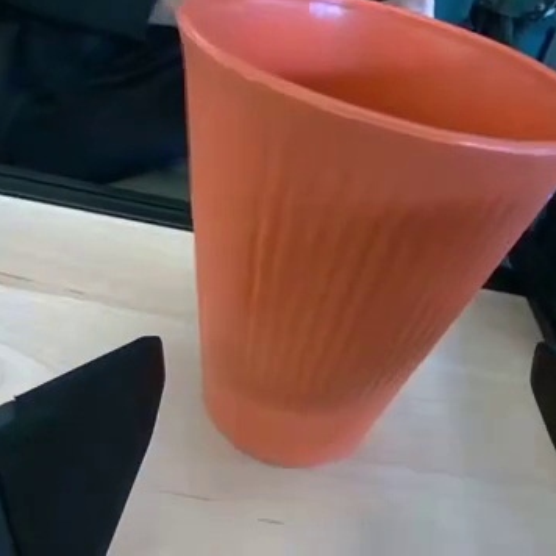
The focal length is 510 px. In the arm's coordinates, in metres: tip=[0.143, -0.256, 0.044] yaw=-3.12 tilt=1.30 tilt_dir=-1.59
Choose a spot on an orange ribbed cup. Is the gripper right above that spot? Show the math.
Orange ribbed cup: pixel (391, 139)
Spot straight below the gripper: (359, 368)
Offset right in the picture ≈ -0.005 m (measured parallel to the ground, though from here the point appears right of the landing spot)
Offset up in the picture ≈ -0.002 m
Picture right, in the arm's axes = (cos(yaw), sin(yaw)) = (cos(-3.12), sin(-3.12)) = (-1.000, -0.022)
Picture up, in the arm's axes = (-sin(yaw), cos(yaw)) = (0.022, -1.000)
Move = offset right * picture right + offset up * picture up = -0.005 * (-1.000, -0.022) + (-0.002) * (0.022, -1.000) = (0.005, 0.002) m
New position = tip + move = (0.143, -0.256) + (0.005, 0.002) = (0.148, -0.254) m
Distance to move = sqrt(0.005^2 + 0.002^2) = 0.005 m
Lined up (within 0.02 m)? 0.005 < 0.02, so yes
